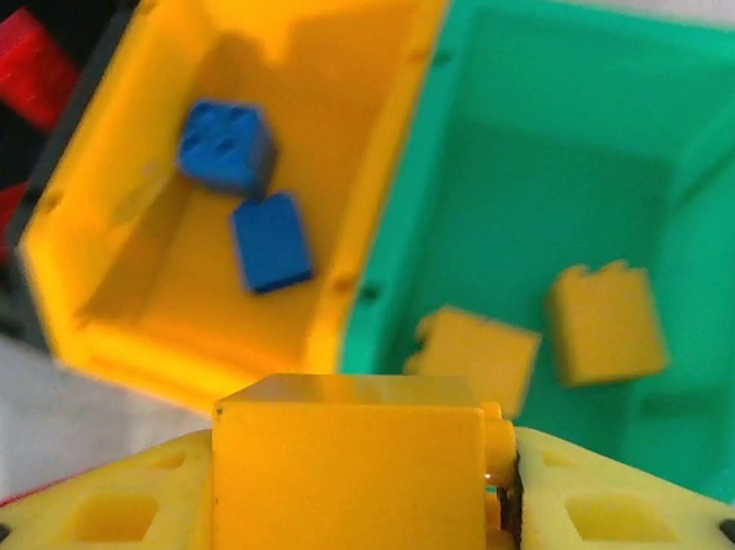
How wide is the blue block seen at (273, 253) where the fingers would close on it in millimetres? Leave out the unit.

31

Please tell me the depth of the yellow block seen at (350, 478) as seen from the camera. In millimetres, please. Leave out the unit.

70

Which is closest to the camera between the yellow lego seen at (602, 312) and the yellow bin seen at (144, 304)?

yellow lego

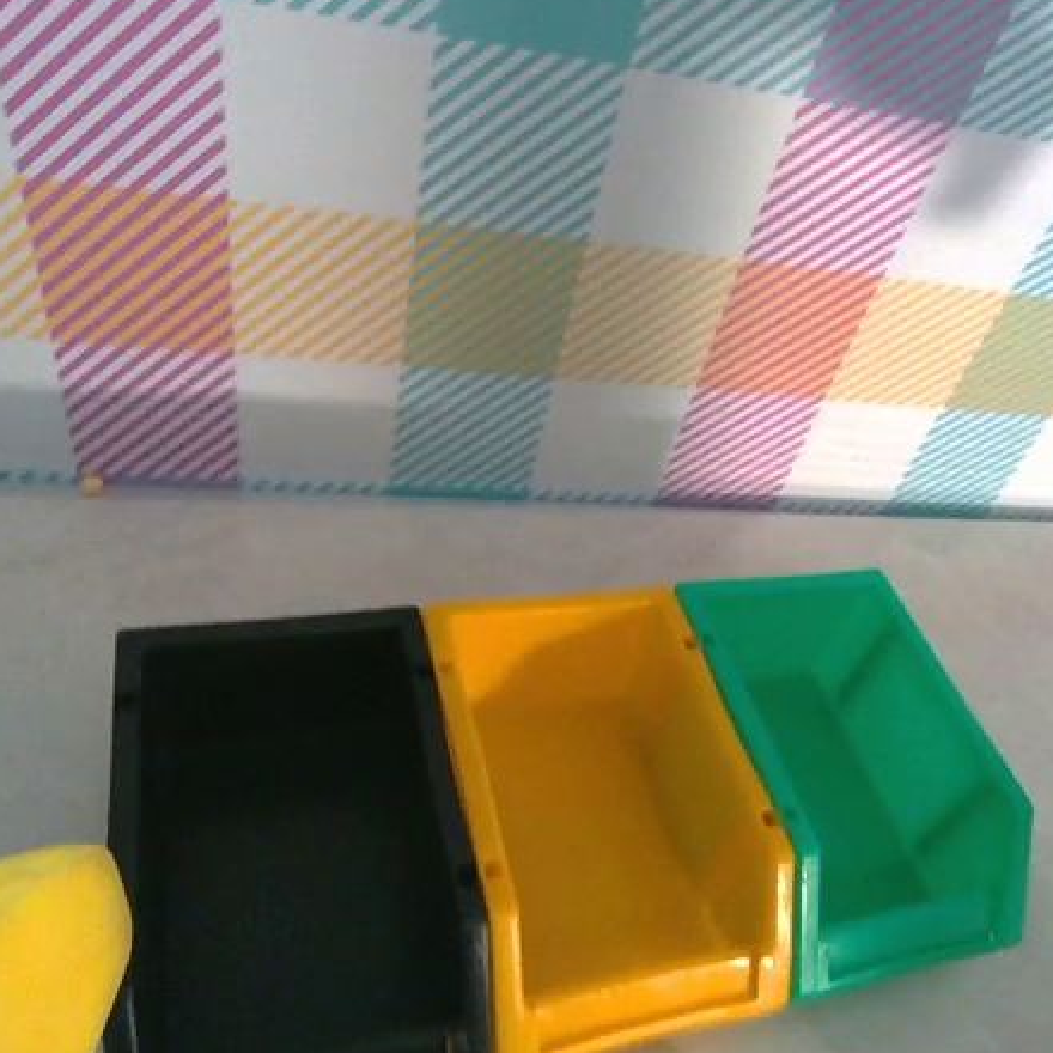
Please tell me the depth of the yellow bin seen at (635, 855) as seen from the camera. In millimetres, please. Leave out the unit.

432

